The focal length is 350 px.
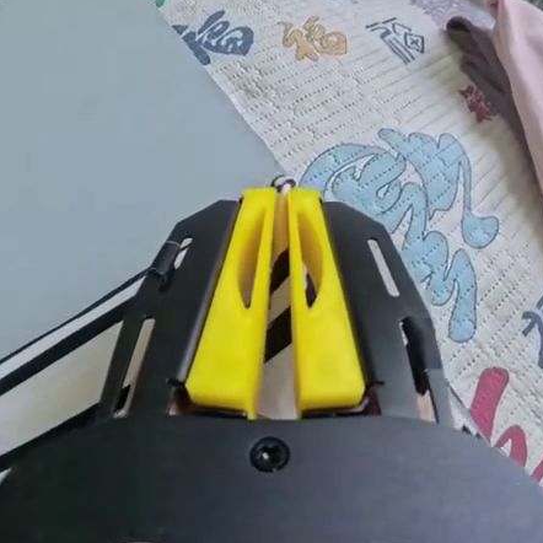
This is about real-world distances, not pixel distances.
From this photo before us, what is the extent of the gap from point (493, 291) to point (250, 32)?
1.558 feet

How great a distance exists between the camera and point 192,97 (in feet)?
1.206

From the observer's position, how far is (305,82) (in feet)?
1.306

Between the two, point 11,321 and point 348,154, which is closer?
point 11,321

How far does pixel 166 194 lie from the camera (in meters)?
0.325

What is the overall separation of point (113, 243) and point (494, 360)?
405mm

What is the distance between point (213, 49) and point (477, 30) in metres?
0.446

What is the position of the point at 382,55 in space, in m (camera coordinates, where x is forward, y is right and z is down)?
(0.428, 0.169, -0.312)

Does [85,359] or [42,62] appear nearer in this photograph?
[85,359]

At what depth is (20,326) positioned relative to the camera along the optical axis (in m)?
0.271

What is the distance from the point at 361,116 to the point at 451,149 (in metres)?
0.127

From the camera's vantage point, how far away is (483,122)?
1.343ft

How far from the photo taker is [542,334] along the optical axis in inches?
13.32

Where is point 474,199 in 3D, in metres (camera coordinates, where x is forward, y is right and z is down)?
(0.375, 0.250, -0.077)

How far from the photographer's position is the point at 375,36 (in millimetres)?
439

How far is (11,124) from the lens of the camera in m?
0.339

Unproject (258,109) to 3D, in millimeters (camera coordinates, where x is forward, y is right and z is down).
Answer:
(380, -16, -190)

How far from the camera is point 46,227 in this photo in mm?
306

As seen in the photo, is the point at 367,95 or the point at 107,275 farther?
the point at 367,95

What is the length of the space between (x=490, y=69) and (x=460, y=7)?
0.225m

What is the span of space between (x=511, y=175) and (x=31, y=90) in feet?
2.202
